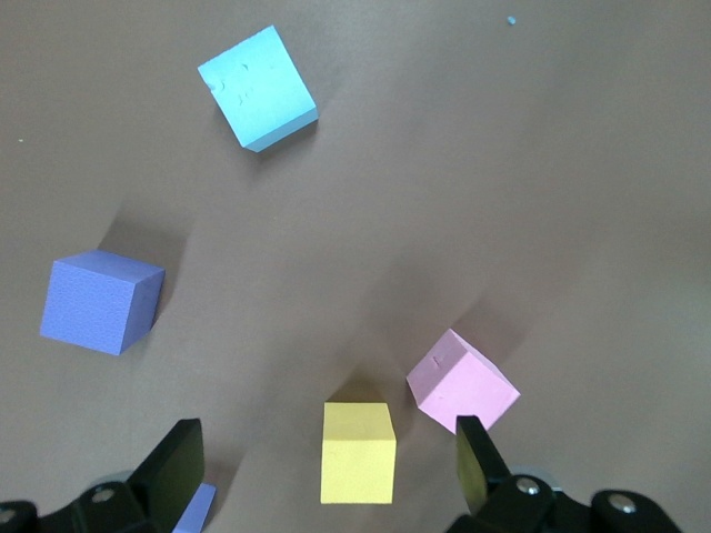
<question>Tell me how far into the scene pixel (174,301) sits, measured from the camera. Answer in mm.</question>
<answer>380 mm</answer>
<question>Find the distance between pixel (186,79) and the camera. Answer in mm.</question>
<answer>345 mm</answer>
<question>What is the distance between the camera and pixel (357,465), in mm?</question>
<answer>352 mm</answer>
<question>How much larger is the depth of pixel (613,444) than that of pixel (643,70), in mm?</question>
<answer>72 mm</answer>
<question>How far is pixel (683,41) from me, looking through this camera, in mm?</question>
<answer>361 mm</answer>
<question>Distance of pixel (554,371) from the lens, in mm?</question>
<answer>415 mm</answer>
